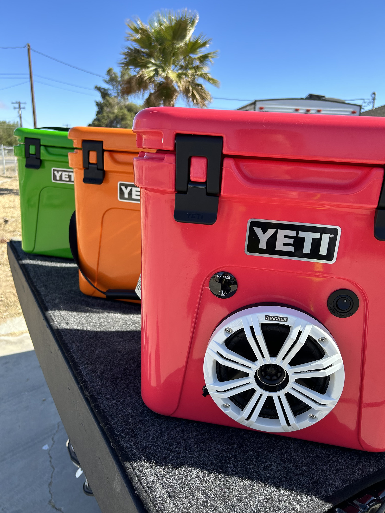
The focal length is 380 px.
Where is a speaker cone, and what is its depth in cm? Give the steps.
Pixel: (273, 369)
Opposite edges: (206, 351), (342, 387)
Size in the image = √((342 − 206)² + (387 − 351)²) = 141 px
True size ≈ 20.7 cm
Distance = focal length × true size ÷ size in the image = 380 × 20.7 ÷ 141 = 55.8 cm
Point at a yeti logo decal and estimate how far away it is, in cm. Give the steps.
Pixel: (292, 240)
Opposite edges: (246, 236), (337, 244)
Size in the image = √((337 − 246)² + (244 − 236)²) = 91 px
True size ≈ 12.9 cm
Distance = focal length × true size ÷ size in the image = 380 × 12.9 ÷ 91 = 53.9 cm
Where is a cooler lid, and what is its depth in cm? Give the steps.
Pixel: (107, 137)
Opposite edges: (68, 132), (136, 142)
Size in the image = √((136 − 68)² + (142 − 132)²) = 69 px
True size ≈ 15.4 cm
Distance = focal length × true size ÷ size in the image = 380 × 15.4 ÷ 69 = 84.8 cm
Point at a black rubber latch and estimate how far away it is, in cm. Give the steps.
Pixel: (197, 192)
Opposite edges: (195, 223), (198, 136)
Size in the image = √((198 − 195)² + (223 − 136)²) = 87 px
True size ≈ 12.2 cm
Distance = focal length × true size ÷ size in the image = 380 × 12.2 ÷ 87 = 53.3 cm
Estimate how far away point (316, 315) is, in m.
0.561
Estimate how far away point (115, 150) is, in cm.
87.5
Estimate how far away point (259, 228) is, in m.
0.543
